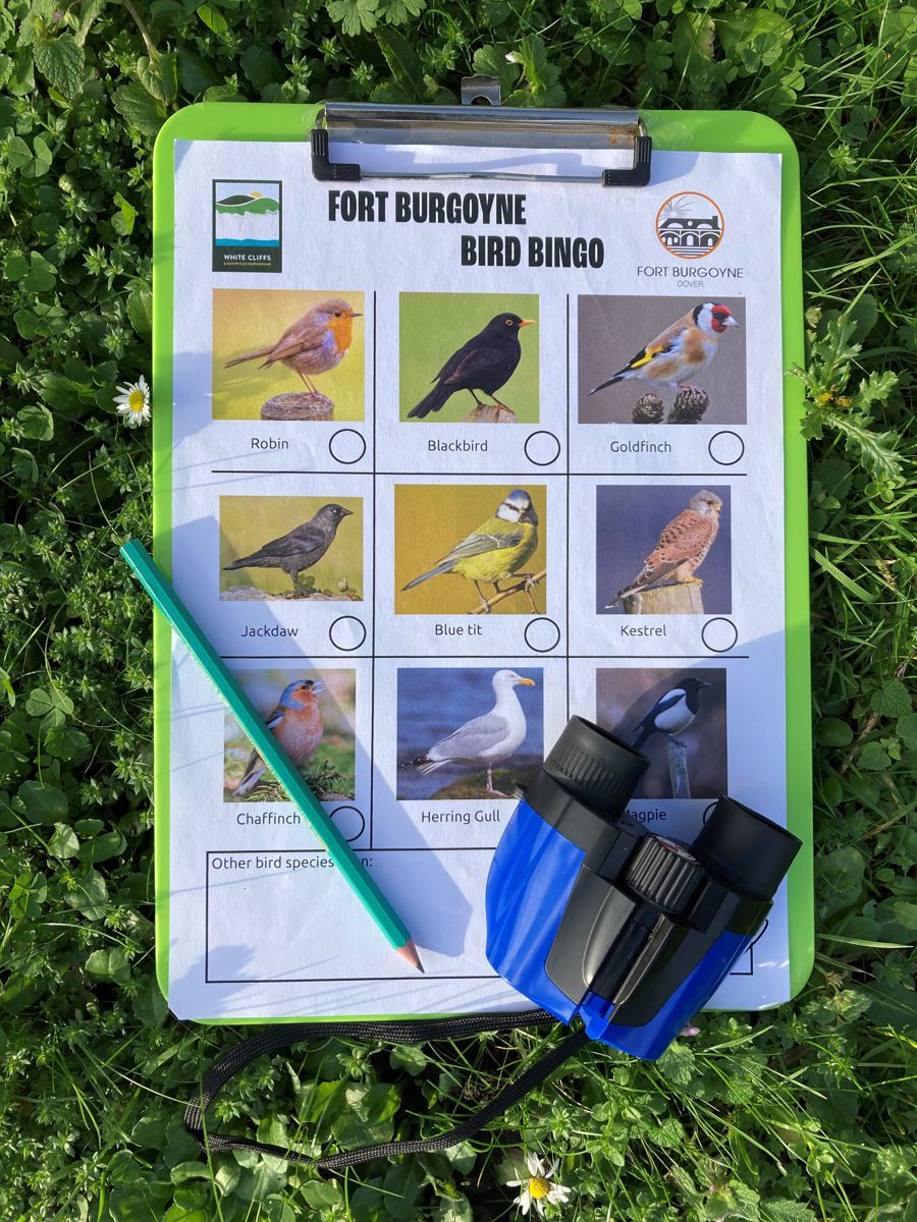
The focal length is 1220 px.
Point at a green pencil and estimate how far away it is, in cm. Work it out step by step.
Position in the image: (271, 752)
Edges: (128, 543), (422, 967)
Span in pixels = sqrt((422 - 128)**2 + (967 - 543)**2) = 516 px
True span ~ 17.2 cm
Distance = focal length * true span / span in pixels = 1220 * 17.2 / 516 = 40.7 cm
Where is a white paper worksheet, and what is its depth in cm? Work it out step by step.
Position in the image: (461, 544)
Edges: (344, 1014), (546, 159)
Span in pixels = sqrt((546 - 344)**2 + (1014 - 159)**2) = 879 px
True span ~ 29.9 cm
Distance = focal length * true span / span in pixels = 1220 * 29.9 / 879 = 41.5 cm
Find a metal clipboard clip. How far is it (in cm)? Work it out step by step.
Position in the image: (481, 134)
Edges: (312, 132), (652, 142)
Span in pixels = sqrt((652 - 312)**2 + (142 - 132)**2) = 340 px
True span ~ 11.5 cm
Distance = focal length * true span / span in pixels = 1220 * 11.5 / 340 = 41.3 cm
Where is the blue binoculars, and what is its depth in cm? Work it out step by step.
Position in the image: (624, 898)
Edges: (528, 788), (709, 996)
Span in pixels = sqrt((709 - 528)**2 + (996 - 788)**2) = 276 px
True span ~ 8.6 cm
Distance = focal length * true span / span in pixels = 1220 * 8.6 / 276 = 38.0 cm
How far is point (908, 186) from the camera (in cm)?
43.2
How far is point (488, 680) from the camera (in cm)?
41.4
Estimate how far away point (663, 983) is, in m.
0.38
